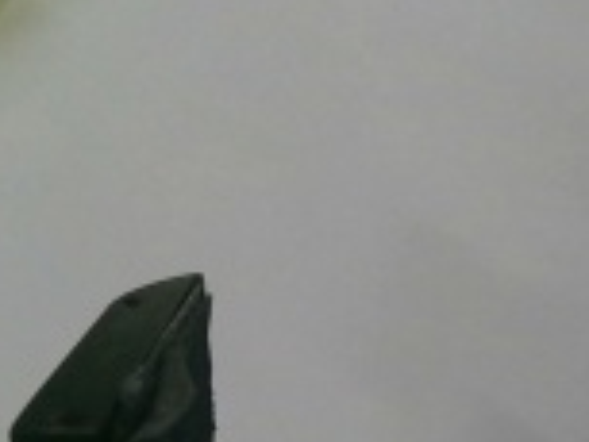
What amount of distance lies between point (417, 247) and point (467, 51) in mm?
56

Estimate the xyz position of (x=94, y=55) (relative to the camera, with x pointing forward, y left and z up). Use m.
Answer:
(0.273, 0.062, 0.051)

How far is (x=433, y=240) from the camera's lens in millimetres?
189

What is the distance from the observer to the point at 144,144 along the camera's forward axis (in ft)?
0.798

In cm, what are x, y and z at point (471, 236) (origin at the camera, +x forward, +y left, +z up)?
(18.5, -4.0, -0.4)

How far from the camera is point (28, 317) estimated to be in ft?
0.747

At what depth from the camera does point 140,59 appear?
264 millimetres

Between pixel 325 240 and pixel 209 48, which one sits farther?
pixel 209 48

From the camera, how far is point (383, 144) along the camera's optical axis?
209 millimetres

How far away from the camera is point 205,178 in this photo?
0.227 m

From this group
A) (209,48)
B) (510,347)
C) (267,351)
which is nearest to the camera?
(510,347)

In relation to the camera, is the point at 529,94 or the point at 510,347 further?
the point at 529,94

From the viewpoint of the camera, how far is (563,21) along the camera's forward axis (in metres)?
0.205

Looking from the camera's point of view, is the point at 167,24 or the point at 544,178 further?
the point at 167,24

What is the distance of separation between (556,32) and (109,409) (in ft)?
0.544

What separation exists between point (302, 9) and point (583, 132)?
0.312ft

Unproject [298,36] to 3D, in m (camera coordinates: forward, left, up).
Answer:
(0.241, -0.002, 0.051)

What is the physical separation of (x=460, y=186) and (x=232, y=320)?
62 mm

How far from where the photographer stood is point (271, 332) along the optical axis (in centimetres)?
19.4

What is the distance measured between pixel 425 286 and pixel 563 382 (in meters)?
0.038

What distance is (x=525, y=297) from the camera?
17.2 cm

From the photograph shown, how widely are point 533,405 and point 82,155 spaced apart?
15.2 centimetres

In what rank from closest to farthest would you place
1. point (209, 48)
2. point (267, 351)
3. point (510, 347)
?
point (510, 347)
point (267, 351)
point (209, 48)
